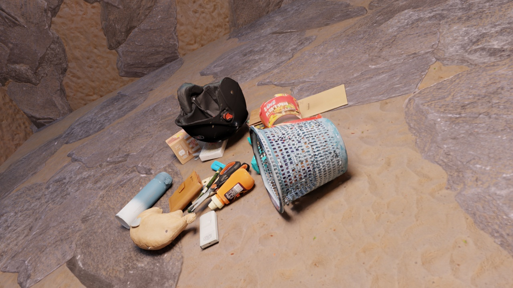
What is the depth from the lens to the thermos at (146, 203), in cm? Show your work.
Edges: (120, 223), (169, 174)
Actual span across the line of sight ≈ 23.3 cm
Span in pixels = √((169 - 120)² + (223 - 174)²) = 69 px
Focal length ≈ 370 px
Depth = focal length × actual span / span in pixels = 370 × 23.3 / 69 = 124.9 cm
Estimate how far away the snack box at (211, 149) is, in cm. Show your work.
Edges: (201, 160), (227, 139)
Actual span across the line of sight ≈ 12.6 cm
Span in pixels = √((227 - 201)² + (160 - 139)²) = 33 px
Depth = focal length × actual span / span in pixels = 370 × 12.6 / 33 = 141.3 cm
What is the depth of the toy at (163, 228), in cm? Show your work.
Edges: (138, 247), (179, 209)
Actual span across the line of sight ≈ 15.6 cm
Span in pixels = √((179 - 138)² + (247 - 209)²) = 56 px
Depth = focal length × actual span / span in pixels = 370 × 15.6 / 56 = 103.1 cm
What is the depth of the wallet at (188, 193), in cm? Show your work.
Edges: (199, 177), (169, 211)
Actual span across the line of sight ≈ 14.3 cm
Span in pixels = √((199 - 169)² + (211 - 177)²) = 45 px
Depth = focal length × actual span / span in pixels = 370 × 14.3 / 45 = 117.6 cm
